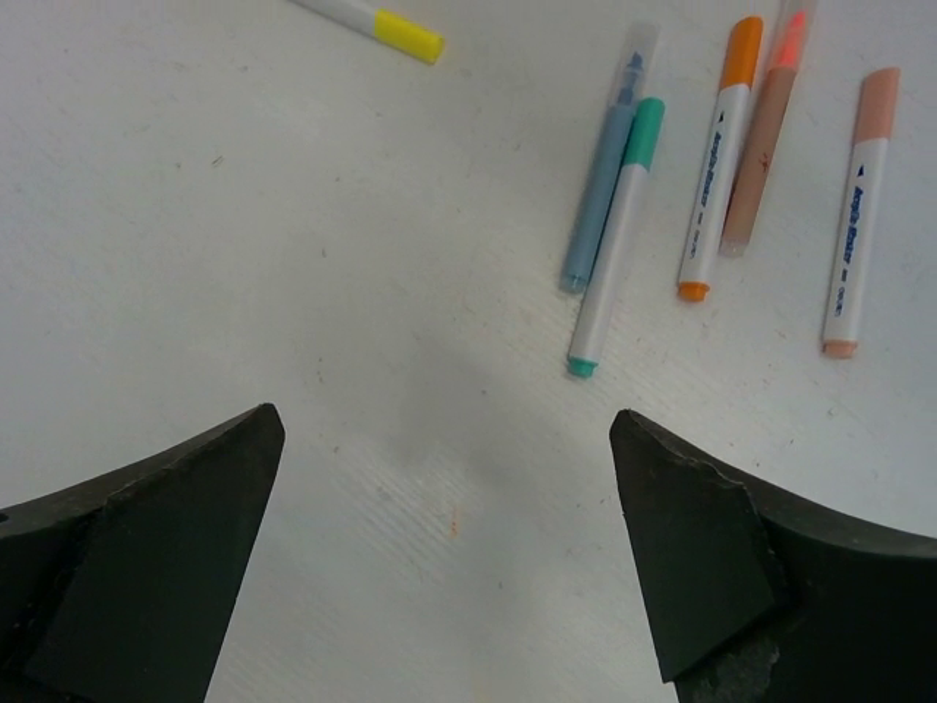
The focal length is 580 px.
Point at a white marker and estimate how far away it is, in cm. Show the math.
Location: (880, 88)
Edges: (837, 358), (883, 69)
Apparent span = √((883 - 837)² + (358 - 69)²) = 293 px
Actual span ≈ 12.2 cm
Distance = focal length × actual span / apparent span = 580 × 12.2 / 293 = 24.2 cm
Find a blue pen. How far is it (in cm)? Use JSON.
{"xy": [641, 35], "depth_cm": 25.2}
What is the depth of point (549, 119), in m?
0.26
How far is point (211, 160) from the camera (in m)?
0.27
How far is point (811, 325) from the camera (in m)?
0.25
